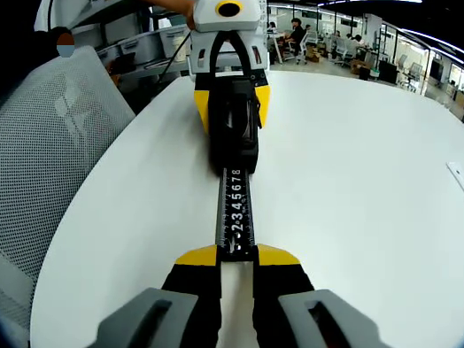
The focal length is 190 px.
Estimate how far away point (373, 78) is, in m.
3.407
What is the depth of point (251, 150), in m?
0.171
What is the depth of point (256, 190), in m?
0.173
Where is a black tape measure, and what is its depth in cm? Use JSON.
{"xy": [235, 228], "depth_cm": 13.0}
